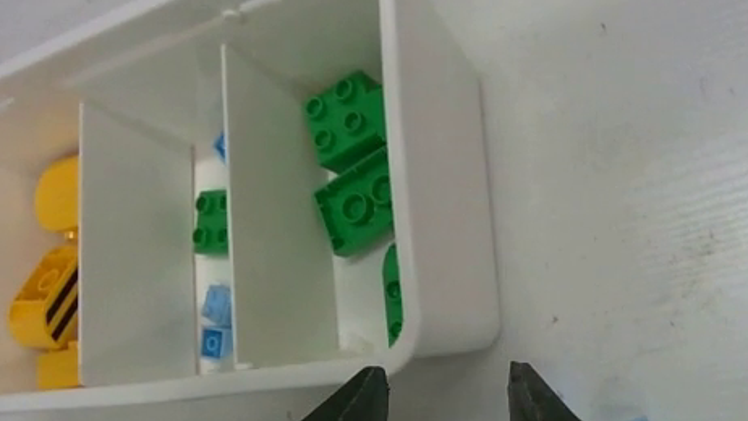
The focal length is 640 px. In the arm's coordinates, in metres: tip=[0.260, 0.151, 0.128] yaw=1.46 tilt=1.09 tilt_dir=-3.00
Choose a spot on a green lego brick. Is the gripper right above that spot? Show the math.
Green lego brick: at (353, 203)
Spot straight below the gripper: (578, 384)
Gap right in the image ≈ -0.092 m
Gap up in the image ≈ 0.079 m
Image right, in the arm's axes = (cos(yaw), sin(yaw)) = (cos(1.46), sin(1.46)) = (0.111, 0.994)
Image up, in the arm's axes = (-sin(yaw), cos(yaw)) = (-0.994, 0.111)
Move = gap right · image right + gap up · image up = -0.092 · (0.111, 0.994) + 0.079 · (-0.994, 0.111) = (-0.089, -0.083) m
New position = tip + move = (0.260, 0.151) + (-0.089, -0.083) = (0.171, 0.068) m
Length of the move = √((-0.089)² + (-0.083)²) = 0.122 m
Lined up (within 0.02 m)? 0.122 ≥ 0.02, so no
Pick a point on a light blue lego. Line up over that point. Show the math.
Light blue lego: at (216, 308)
Spot straight below the gripper: (578, 384)
Gap right in the image ≈ -0.171 m
Gap up in the image ≈ 0.039 m
Image right, in the arm's axes = (cos(yaw), sin(yaw)) = (cos(1.46), sin(1.46)) = (0.111, 0.994)
Image up, in the arm's axes = (-sin(yaw), cos(yaw)) = (-0.994, 0.111)
Move = gap right · image right + gap up · image up = -0.171 · (0.111, 0.994) + 0.039 · (-0.994, 0.111) = (-0.058, -0.166) m
New position = tip + move = (0.260, 0.151) + (-0.058, -0.166) = (0.202, -0.015) m
Length of the move = √((-0.058)² + (-0.166)²) = 0.176 m
Already lined up (within 0.02 m)? 0.176 ≥ 0.02, so no
